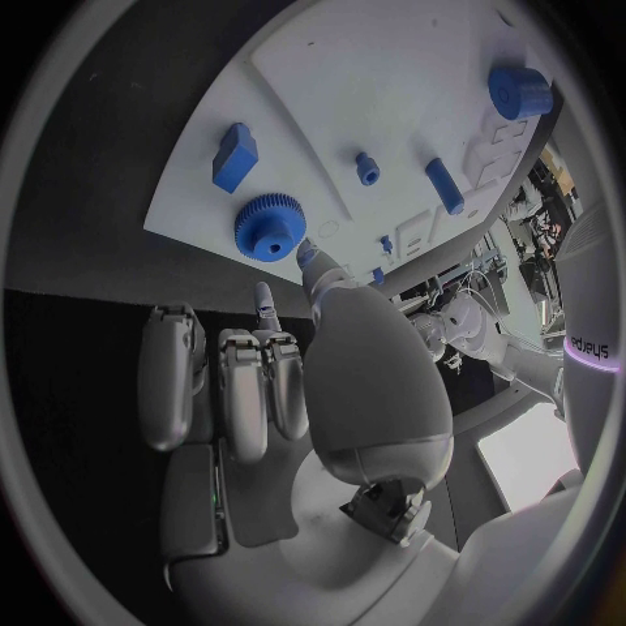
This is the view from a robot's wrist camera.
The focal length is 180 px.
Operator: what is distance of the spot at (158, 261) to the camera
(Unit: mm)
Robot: That's 126 mm.
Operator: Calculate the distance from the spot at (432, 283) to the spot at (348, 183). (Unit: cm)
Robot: roughly 165.7 cm
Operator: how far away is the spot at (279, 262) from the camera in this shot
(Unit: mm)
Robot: Looks like 201 mm.
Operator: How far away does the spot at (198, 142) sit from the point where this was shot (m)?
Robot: 0.065 m, roughly.
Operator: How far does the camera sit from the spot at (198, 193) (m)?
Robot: Close to 0.091 m.
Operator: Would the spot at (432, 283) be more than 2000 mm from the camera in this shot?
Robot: No.
